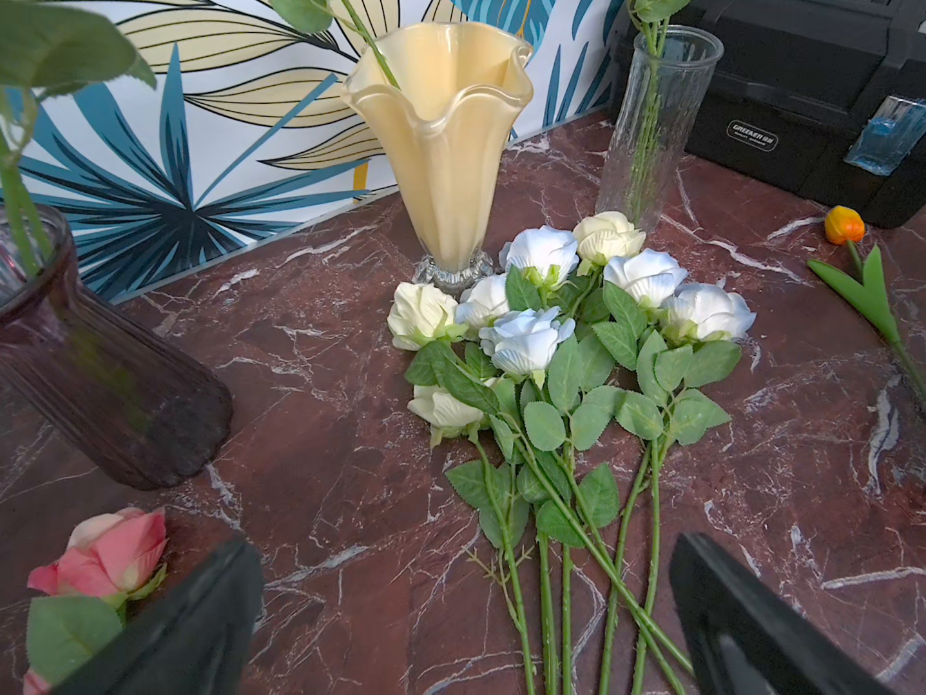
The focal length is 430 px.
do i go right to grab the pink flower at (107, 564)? No
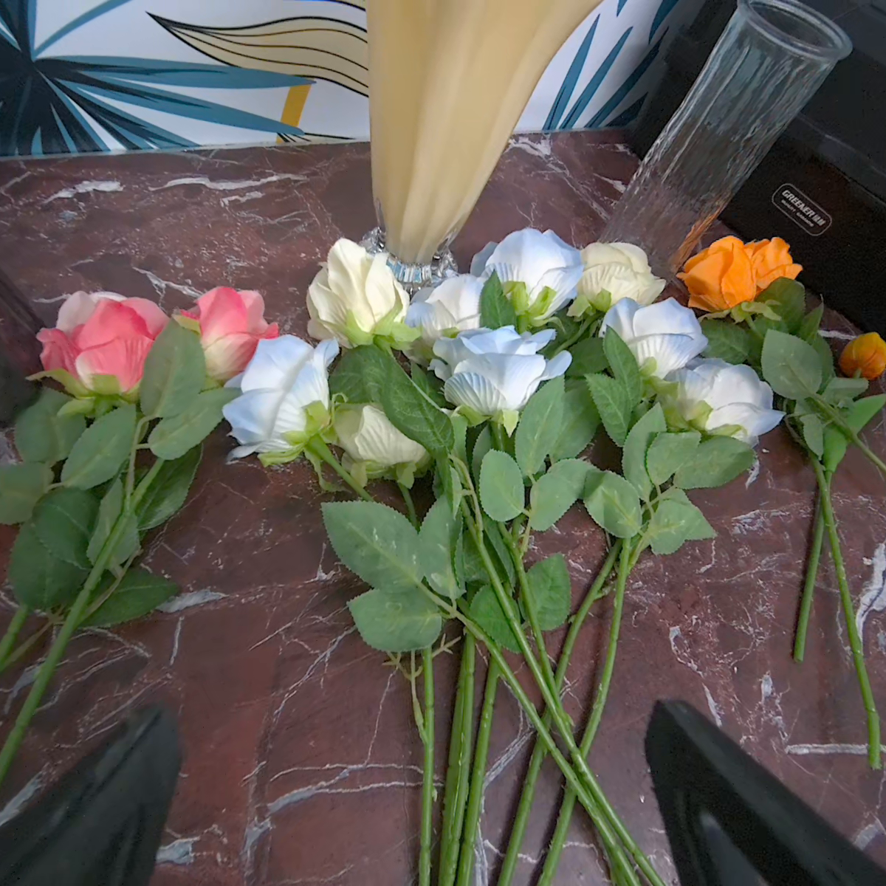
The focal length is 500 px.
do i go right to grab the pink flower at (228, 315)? No
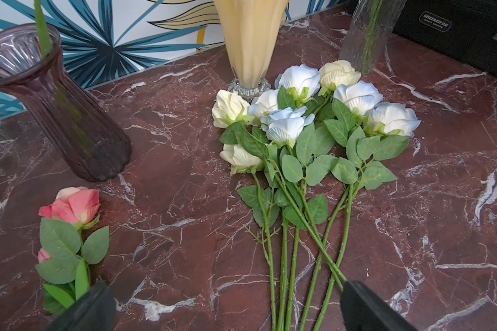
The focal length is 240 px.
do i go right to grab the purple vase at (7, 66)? No
